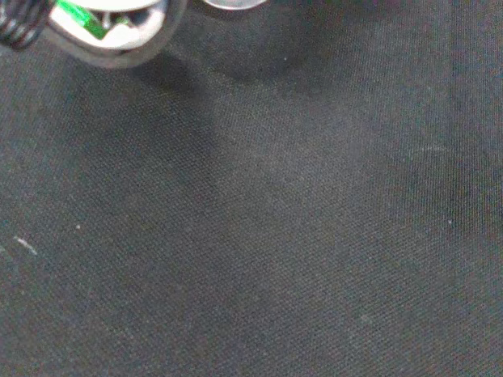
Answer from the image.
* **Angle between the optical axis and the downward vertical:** 25 degrees
